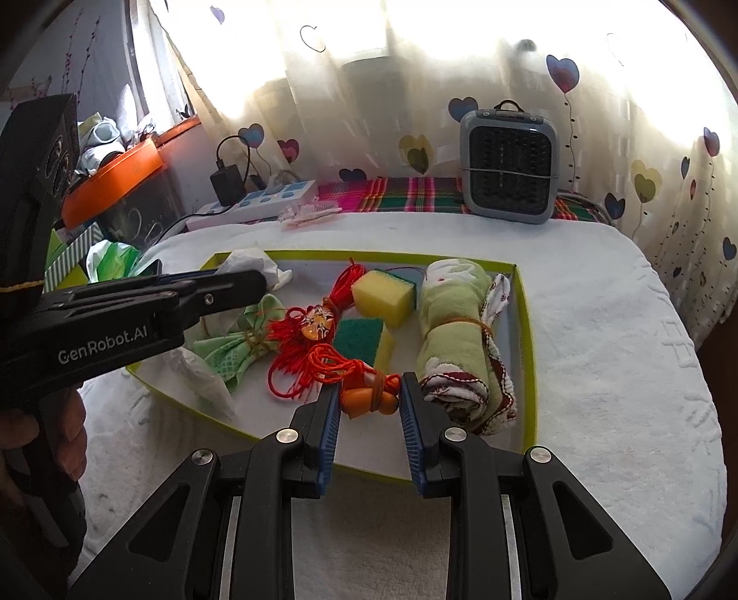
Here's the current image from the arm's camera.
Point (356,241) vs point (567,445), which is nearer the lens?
Point (567,445).
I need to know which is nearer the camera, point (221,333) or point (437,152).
Point (221,333).
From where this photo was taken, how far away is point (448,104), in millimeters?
315 millimeters.
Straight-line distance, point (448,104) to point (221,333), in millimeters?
403 millimeters.
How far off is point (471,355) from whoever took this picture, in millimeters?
119 millimeters.
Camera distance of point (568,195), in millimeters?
346 millimeters.
